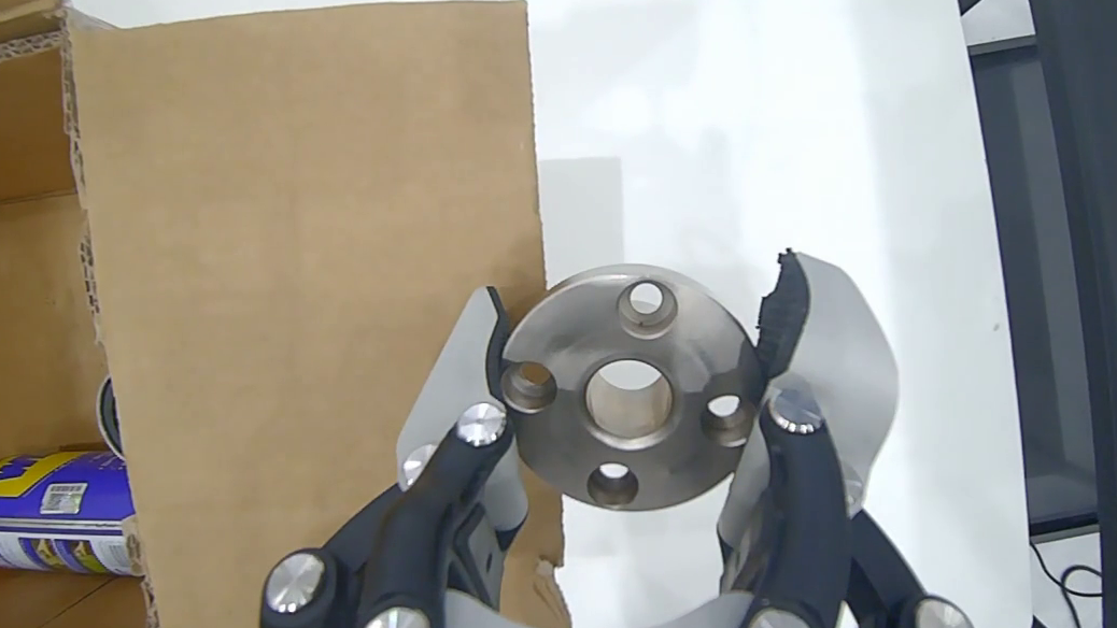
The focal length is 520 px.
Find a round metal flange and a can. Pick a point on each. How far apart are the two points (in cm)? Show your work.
Round metal flange: pixel (583, 391), depth ≈ 11.3 cm
Can: pixel (57, 510), depth ≈ 24.3 cm
Difference in the image plane ≈ 28.5 cm
Depth difference = 24.3 − 11.3 = 13.0 cm
Straight-line distance = √(difference in the image plane² + depth difference²) = √(28.5² + 13.0²) = 31.3 cm
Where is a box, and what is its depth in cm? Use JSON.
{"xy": [254, 222], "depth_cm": 13.3}
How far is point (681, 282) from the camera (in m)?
0.109
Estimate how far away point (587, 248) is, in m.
0.285
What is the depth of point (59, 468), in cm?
26.0
